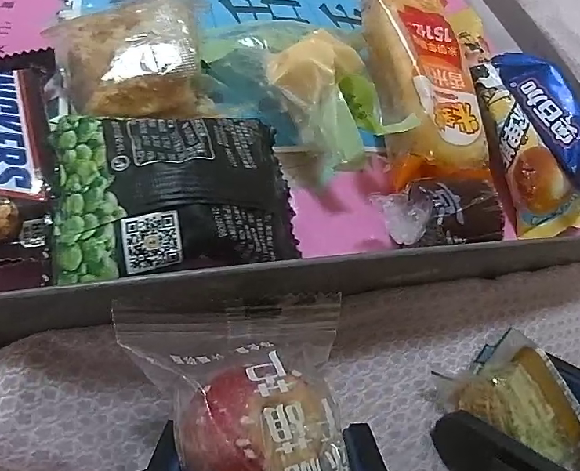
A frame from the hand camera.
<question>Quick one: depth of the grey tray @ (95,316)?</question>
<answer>Roughly 10.4cm.</answer>
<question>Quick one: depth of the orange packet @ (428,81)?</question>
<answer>Roughly 16.0cm.</answer>
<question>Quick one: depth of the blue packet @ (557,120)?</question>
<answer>Roughly 17.3cm.</answer>
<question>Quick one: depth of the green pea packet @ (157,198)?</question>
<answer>Roughly 11.1cm.</answer>
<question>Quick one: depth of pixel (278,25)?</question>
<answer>Roughly 19.7cm.</answer>
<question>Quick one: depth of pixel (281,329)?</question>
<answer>Roughly 11.8cm.</answer>
